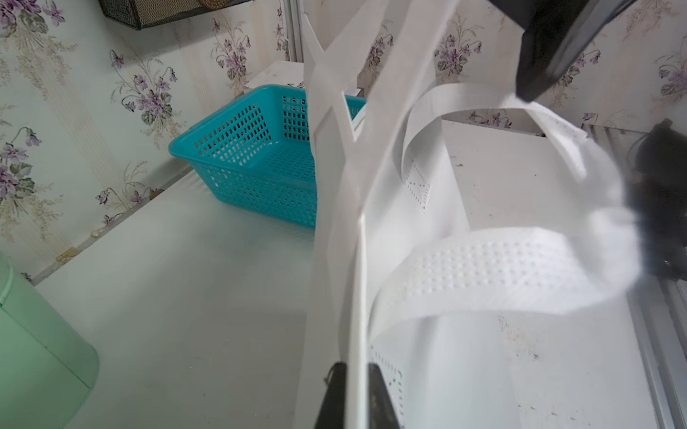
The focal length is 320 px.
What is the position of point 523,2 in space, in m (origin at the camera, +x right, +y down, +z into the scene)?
(0.090, -0.099, 0.150)

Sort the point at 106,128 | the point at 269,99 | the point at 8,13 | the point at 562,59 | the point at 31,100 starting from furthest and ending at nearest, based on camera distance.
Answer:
the point at 269,99 → the point at 106,128 → the point at 31,100 → the point at 8,13 → the point at 562,59

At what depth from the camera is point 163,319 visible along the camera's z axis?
0.40m

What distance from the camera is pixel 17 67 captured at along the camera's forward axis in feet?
1.35

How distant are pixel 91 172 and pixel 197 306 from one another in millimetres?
287

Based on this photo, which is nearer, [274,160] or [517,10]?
[517,10]

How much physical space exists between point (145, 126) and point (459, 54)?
0.68 meters

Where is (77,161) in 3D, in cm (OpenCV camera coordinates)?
(-39.3, -7.6, 49.4)

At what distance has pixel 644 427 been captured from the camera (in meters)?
0.30

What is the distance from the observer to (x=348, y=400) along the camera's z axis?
0.07 meters

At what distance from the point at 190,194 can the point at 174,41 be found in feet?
0.88

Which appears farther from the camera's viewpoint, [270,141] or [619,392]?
[270,141]

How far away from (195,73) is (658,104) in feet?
3.15

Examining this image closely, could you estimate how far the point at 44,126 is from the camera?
0.45 m

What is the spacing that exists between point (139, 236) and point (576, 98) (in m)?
0.90

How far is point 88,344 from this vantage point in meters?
0.36

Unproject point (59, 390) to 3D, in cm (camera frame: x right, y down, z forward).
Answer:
(-25.5, 14.7, 31.1)

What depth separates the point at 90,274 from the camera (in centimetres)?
45.1

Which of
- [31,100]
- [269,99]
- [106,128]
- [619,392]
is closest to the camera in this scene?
[619,392]

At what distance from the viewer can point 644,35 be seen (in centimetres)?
58.2

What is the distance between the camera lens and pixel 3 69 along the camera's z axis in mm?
403

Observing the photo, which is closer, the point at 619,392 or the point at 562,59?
the point at 562,59

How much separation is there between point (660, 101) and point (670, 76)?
4.8cm
